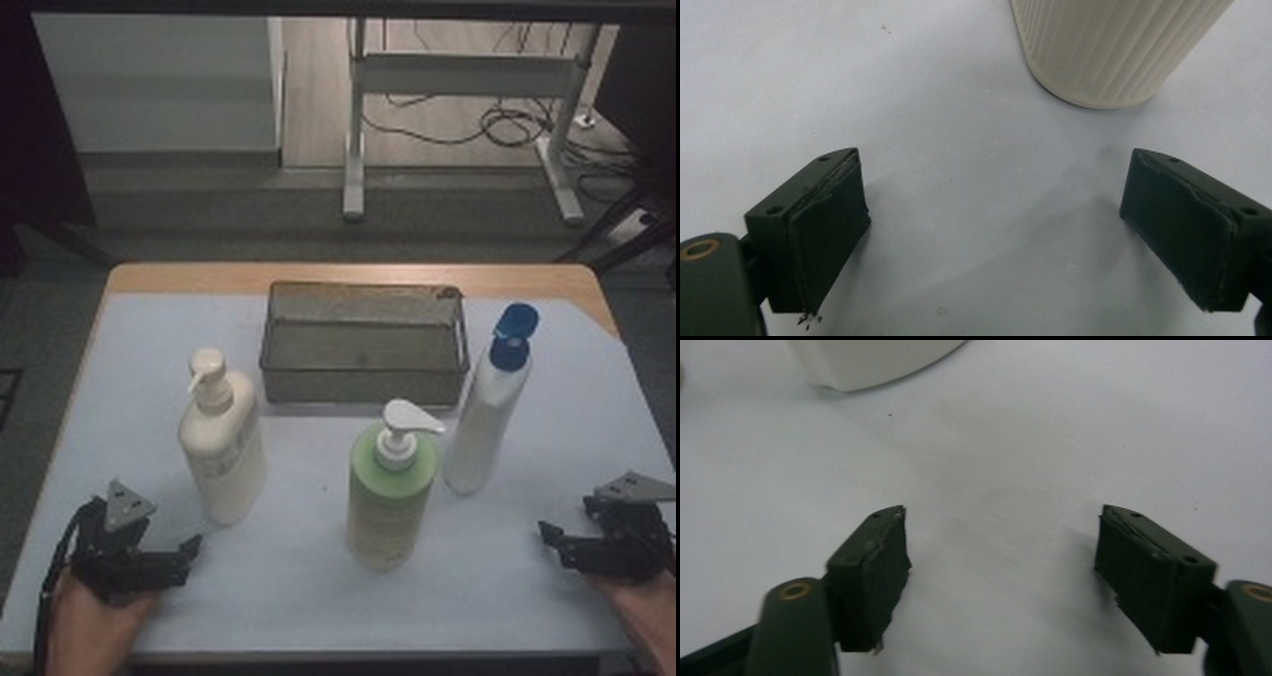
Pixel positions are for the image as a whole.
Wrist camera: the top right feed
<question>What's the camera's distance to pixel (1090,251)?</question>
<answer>Estimated at 10.0 cm.</answer>
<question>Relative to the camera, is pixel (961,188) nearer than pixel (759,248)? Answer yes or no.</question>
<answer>No.</answer>
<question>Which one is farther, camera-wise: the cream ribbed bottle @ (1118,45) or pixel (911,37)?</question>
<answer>pixel (911,37)</answer>
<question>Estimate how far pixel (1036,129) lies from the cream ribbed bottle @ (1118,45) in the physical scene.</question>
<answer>Roughly 3.7 cm.</answer>
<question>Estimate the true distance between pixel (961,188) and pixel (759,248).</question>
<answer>My estimate is 6.1 cm.</answer>
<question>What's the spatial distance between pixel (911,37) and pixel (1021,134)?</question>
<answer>Close to 6.4 cm.</answer>
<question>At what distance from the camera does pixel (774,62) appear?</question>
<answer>About 12.8 cm.</answer>
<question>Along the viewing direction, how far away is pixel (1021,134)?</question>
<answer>Depth: 11.6 cm.</answer>
